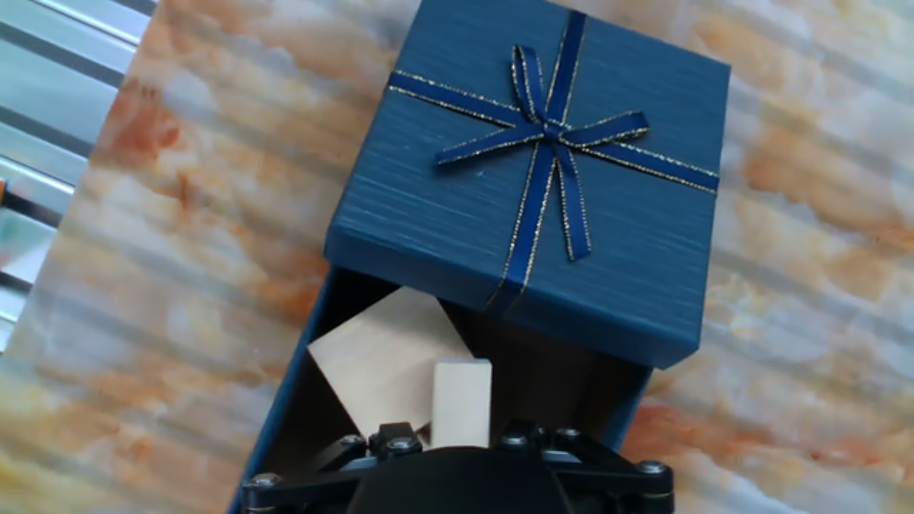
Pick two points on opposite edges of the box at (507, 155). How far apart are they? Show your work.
Physical span ≈ 14.8 cm
Edges: (377, 112), (711, 223)
Apparent span = √((711 - 377)² + (223 - 112)²) = 352 px
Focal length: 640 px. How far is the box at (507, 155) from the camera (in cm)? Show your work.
Distance = focal length × physical span / apparent span = 640 × 14.8 / 352 = 26.9 cm
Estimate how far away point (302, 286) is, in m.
0.343
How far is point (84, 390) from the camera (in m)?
0.343
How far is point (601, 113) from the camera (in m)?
0.286
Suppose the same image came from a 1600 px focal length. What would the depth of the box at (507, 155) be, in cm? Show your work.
Distance = focal length × physical span / apparent span = 1600 × 14.8 / 352 = 67.3 cm
